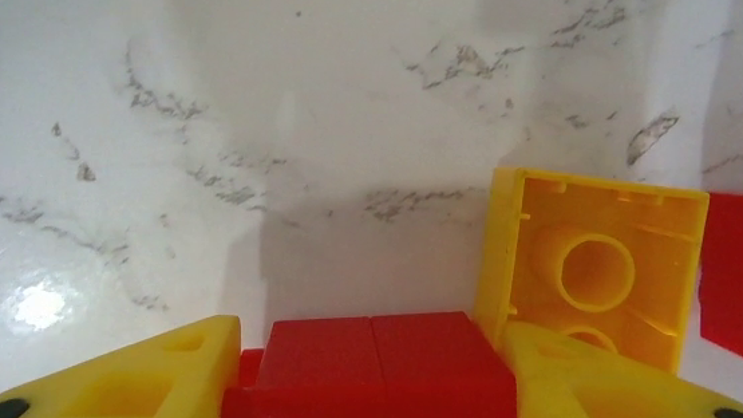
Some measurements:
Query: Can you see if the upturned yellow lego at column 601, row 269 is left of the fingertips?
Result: no
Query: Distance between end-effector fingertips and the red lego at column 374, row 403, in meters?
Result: 0.022
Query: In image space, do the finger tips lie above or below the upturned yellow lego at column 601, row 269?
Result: below
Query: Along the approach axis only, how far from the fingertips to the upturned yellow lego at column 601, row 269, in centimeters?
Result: 0.7
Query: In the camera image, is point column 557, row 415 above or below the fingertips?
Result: below
